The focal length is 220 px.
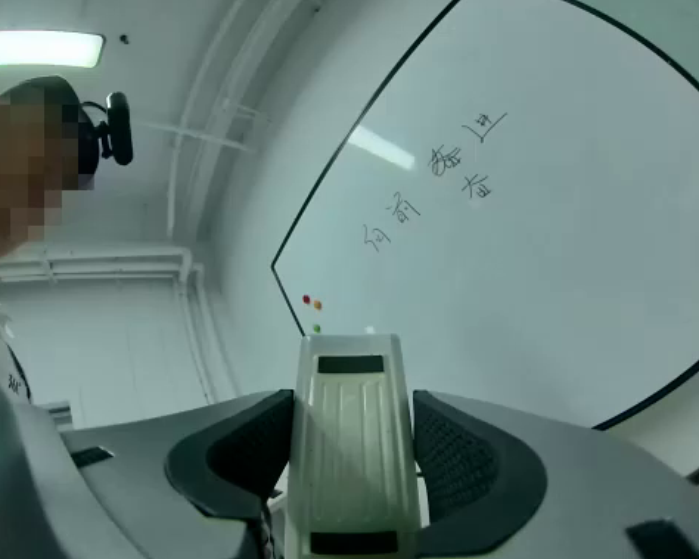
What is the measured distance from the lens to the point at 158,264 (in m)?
1.70

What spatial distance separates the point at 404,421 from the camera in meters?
0.09

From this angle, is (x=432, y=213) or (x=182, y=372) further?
(x=182, y=372)

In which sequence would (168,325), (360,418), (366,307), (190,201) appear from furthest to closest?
1. (190,201)
2. (168,325)
3. (366,307)
4. (360,418)

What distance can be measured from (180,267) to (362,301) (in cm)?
206.5

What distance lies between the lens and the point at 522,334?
0.33 m

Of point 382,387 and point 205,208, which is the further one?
point 205,208

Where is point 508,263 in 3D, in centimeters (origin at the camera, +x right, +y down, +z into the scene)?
(27.6, -2.9, 33.8)

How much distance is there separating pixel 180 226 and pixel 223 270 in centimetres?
71.4

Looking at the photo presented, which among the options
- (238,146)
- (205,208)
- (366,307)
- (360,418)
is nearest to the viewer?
(360,418)

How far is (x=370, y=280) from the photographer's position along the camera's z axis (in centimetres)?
55.7

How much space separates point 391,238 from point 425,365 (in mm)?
300

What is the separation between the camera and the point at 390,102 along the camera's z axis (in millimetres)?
457

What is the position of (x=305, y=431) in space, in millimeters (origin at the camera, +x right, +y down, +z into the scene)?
(-21, 72, 94)

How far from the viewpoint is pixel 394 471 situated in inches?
3.18

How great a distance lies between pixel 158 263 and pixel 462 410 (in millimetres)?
2437

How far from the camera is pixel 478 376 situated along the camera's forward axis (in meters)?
0.39

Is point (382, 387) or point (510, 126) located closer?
point (382, 387)

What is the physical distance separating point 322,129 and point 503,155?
3.650ft

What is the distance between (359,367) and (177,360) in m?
2.15

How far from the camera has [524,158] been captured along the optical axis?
0.967ft

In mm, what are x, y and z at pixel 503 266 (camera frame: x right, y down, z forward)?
(271, -24, 344)

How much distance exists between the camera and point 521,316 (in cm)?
32.7
